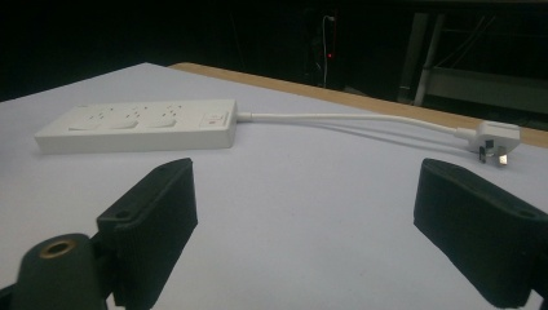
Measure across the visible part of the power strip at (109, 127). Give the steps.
Actual size ~ 21.9 cm
Edge pixels: (41, 129), (234, 124)
Size in pixels = sqrt((234 - 41)**2 + (129 - 124)**2) = 193 px
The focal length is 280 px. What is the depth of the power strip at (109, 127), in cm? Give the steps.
Depth = focal length * actual size / size in pixels = 280 * 21.9 / 193 = 31.8 cm
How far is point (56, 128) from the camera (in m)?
0.318
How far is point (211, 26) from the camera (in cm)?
150.8
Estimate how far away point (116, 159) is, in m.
0.305
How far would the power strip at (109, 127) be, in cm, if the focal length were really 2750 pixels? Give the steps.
Depth = focal length * actual size / size in pixels = 2750 * 21.9 / 193 = 312.0 cm
